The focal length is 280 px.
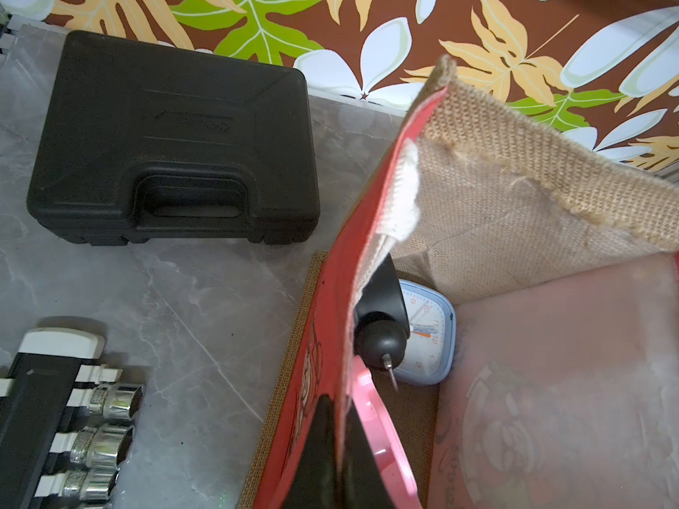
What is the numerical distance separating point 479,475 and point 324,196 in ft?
0.973

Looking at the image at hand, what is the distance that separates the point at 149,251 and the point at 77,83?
0.488 feet

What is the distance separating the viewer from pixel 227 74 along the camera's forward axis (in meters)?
0.296

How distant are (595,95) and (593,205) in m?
0.491

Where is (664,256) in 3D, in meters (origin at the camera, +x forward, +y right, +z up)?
(0.156, 0.174, -0.001)

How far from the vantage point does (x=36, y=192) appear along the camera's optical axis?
0.689 ft

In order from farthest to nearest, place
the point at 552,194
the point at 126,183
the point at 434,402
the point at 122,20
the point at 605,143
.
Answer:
1. the point at 605,143
2. the point at 122,20
3. the point at 434,402
4. the point at 126,183
5. the point at 552,194

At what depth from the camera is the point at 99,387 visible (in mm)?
221

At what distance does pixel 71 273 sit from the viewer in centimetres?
25.4

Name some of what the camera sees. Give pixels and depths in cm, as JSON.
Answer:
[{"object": "pale blue square clock", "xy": [426, 339], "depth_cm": 30.0}]

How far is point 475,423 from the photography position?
24.4 cm

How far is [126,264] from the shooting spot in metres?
0.270

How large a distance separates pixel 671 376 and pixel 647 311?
0.029 meters

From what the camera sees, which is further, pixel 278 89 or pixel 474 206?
pixel 278 89

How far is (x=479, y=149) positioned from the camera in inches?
5.20

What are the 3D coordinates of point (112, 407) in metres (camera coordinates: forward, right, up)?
(0.217, -0.176, -0.111)

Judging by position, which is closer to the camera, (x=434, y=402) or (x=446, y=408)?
(x=446, y=408)

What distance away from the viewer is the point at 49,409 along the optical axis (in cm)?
20.9
